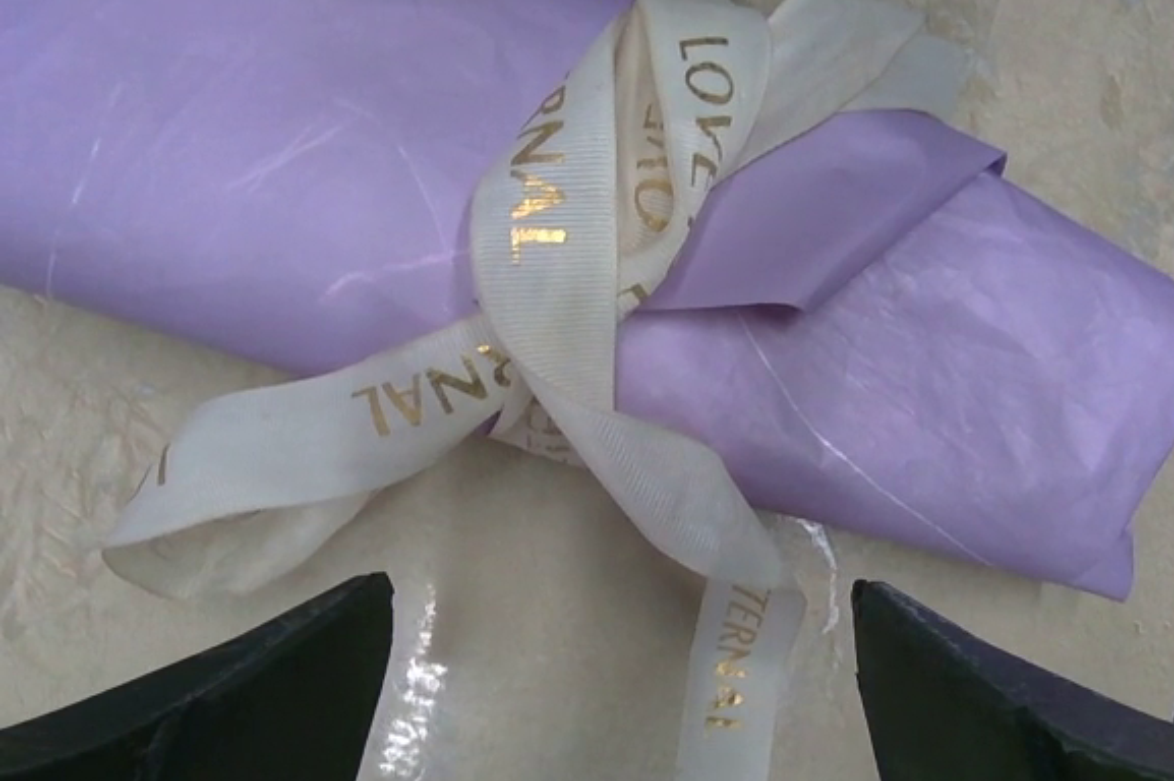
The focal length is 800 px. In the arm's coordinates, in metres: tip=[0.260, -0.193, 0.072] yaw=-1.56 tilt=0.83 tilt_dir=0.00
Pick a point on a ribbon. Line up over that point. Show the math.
Ribbon: pixel (694, 84)
Going straight down, the gripper lands at: (625, 557)
Error right in the image ≈ 0.013 m
Error up in the image ≈ 0.095 m
Image right, in the arm's axes = (cos(yaw), sin(yaw)) = (cos(-1.56), sin(-1.56)) = (0.011, -1.000)
Image up, in the arm's axes = (-sin(yaw), cos(yaw)) = (1.000, 0.011)
Move = error right × image right + error up × image up = 0.013 × (0.011, -1.000) + 0.095 × (1.000, 0.011) = (0.095, -0.012) m
Target = tip + move = (0.260, -0.193) + (0.095, -0.012) = (0.355, -0.205) m
Length of the move = √(0.095² + (-0.012)²) = 0.096 m
Lined up before moving (within 0.02 m)? 0.096 ≥ 0.02, so no
